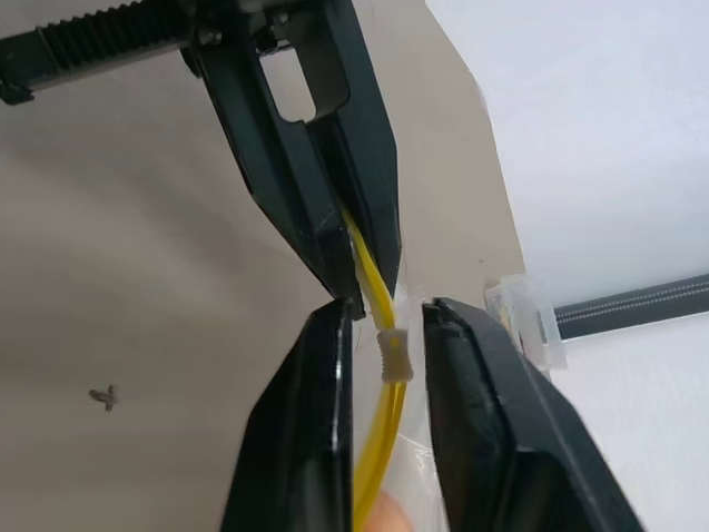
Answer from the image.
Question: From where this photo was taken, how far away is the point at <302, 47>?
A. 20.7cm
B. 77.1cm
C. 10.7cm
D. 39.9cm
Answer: C

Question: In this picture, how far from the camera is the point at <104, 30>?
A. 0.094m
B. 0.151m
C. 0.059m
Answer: A

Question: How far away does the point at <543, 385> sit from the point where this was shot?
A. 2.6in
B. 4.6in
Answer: A

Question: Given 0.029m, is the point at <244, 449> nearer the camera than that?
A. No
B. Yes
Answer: A

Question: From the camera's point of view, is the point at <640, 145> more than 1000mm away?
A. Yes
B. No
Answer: B

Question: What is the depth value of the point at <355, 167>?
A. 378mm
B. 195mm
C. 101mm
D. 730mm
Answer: C

